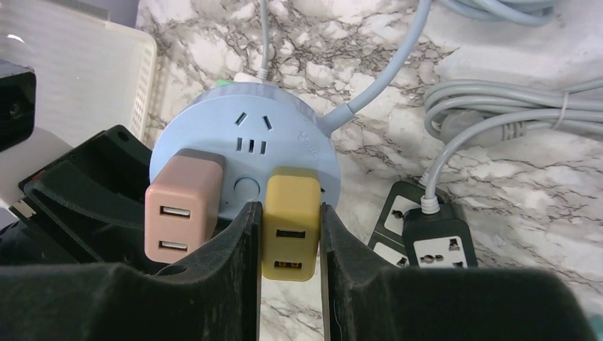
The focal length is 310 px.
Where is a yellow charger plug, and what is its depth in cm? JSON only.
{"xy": [290, 245], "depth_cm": 13.7}
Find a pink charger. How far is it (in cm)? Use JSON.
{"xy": [181, 213], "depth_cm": 13.3}
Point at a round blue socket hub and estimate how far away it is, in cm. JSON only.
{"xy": [245, 124], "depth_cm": 15.2}
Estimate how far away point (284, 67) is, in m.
0.372
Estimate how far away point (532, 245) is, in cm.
25.4
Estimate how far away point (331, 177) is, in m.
0.166
